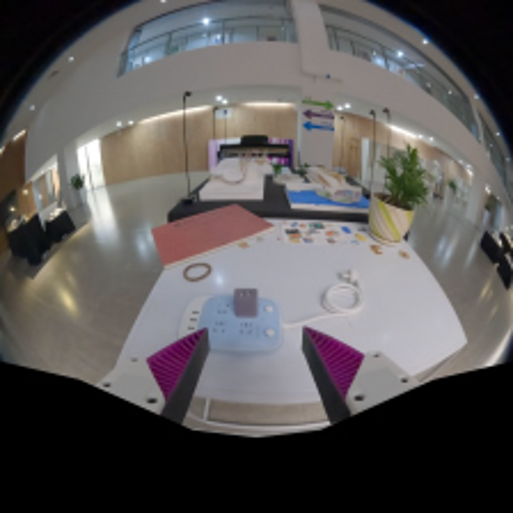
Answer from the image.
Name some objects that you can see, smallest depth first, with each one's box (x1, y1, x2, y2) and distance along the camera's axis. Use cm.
1. blue power strip: [195, 295, 282, 353]; 31.3 cm
2. gray plug adapter: [234, 289, 259, 318]; 32.2 cm
3. potted green plant: [369, 144, 428, 245]; 51.0 cm
4. red board: [151, 204, 275, 266]; 61.0 cm

